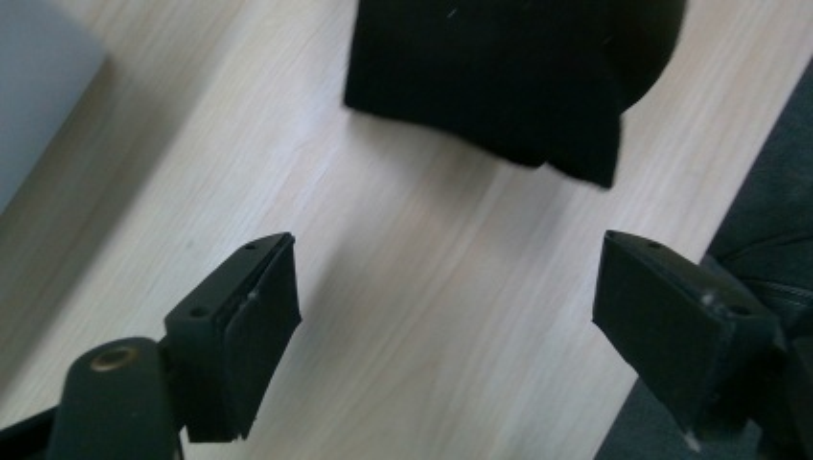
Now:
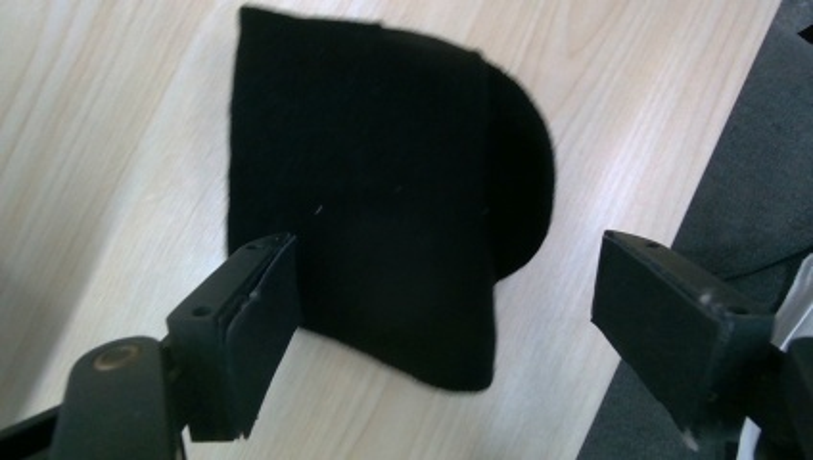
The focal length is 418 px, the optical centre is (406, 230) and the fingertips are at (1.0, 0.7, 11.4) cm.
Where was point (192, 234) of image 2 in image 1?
[307, 62]
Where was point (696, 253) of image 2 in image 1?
[759, 213]
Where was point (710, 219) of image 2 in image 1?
[779, 174]
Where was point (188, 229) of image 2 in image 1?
[303, 56]
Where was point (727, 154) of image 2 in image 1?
[805, 105]
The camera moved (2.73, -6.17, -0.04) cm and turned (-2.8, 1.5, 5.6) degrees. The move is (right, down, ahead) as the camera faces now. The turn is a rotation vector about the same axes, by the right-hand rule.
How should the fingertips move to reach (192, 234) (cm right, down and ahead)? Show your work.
In image 1: (307, 62)
Lens distortion: small
Corrected for the turn = (307, 62) rotated by (2.8, -1.5, -5.6) degrees = (276, 48)
Parallax in y = 48 - 234 = -186 px
Pixels from centre = 48 - 230 = -182 px
Depth = (focal length * move down - pixels from centre * move ahead) / parallax = (418 * (-6.17) - (-182) * (-0.04)) / (-186) = (-2579.06 - 7.28) / (-186) = -2586.34 / (-186) = 13.9 cm
Right of the camera = (x - centre x) * depth / focal length = (192 - 406) * 13.9 / 418 = -7.1 cm
Down from the camera = (y - centre y) * depth / focal length = (234 - 230) * 13.9 / 418 = 0.1 cm
From the fingertips = (right, down, depth) - fingertips = (-7.1, 0.1, 13.9) - (1.0, 0.7, 11.4) = (-8.1, -0.6, 2.5) cm
Between the fingers? no
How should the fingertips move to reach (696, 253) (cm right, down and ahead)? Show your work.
In image 1: (759, 213)
Lens distortion: small
Corrected for the turn = (759, 213) rotated by (2.8, -1.5, -5.6) degrees = (738, 160)
Parallax in y = 160 - 253 = -93 px
Pixels from centre = 160 - 230 = -70 px
Depth = (focal length * move down - pixels from centre * move ahead) / parallax = (418 * (-6.17) - (-70) * (-0.04)) / (-93) = (-2579.06 - 2.8) / (-93) = -2581.86 / (-93) = 27.8 cm
Right of the camera: about 19.6 cm
Down from the camera: about 1.6 cm
From the fingertips = (right, down, depth) - fingertips = (19.6, 1.6, 27.8) - (1.0, 0.7, 11.4) = (18.6, 0.9, 16.4) cm
Between the fingers? no
